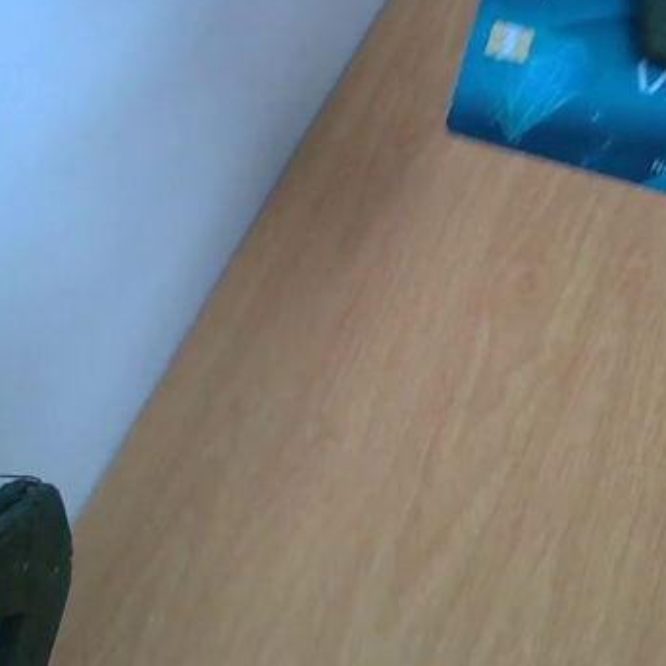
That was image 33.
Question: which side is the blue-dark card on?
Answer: right

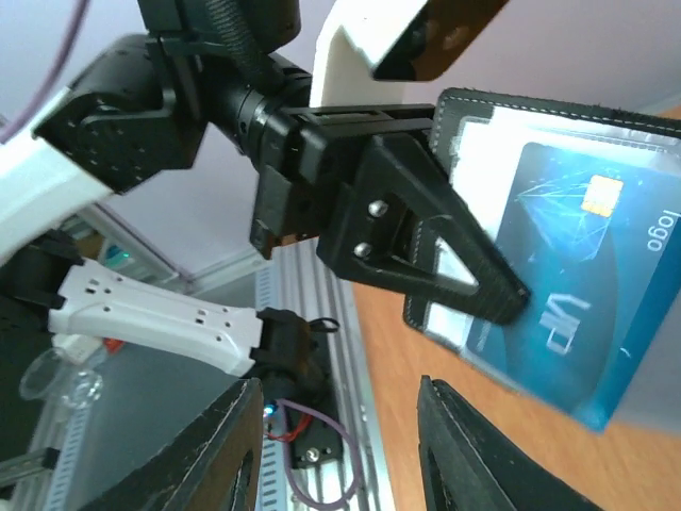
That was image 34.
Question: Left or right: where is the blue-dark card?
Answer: right

